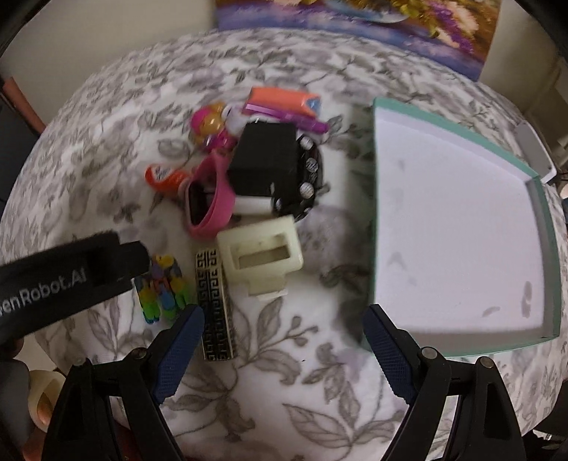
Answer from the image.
Say how far the point at (x=136, y=135) is from the point at (x=189, y=154). [cm] No need to be exact. Spell it out. -> Ten centimetres
Estimate the distance that separates the point at (x=257, y=214) and the point at (x=309, y=373). [cm] No need to be exact. Spell it out. -> Twelve centimetres
What's the distance from my viewpoint to the point at (x=192, y=277) (cm)? No need to be exact. Spell it out. -> Sixteen centimetres
Determine the additional camera distance of the point at (x=136, y=135) over the point at (x=257, y=214). [cm] No need to be exact. Spell it out. -> Six centimetres
Can you tell how far the point at (x=368, y=96) is from the camera (cm)? No need to be exact. Spell it out. -> Twenty-three centimetres
